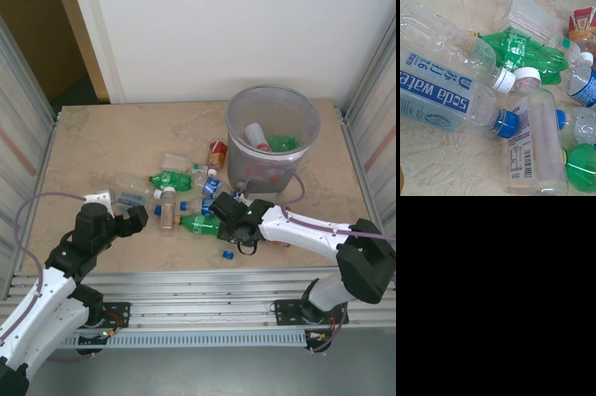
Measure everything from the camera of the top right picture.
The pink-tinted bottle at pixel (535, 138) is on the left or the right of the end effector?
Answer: right
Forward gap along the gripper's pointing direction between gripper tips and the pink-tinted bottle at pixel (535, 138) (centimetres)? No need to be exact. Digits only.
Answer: 10
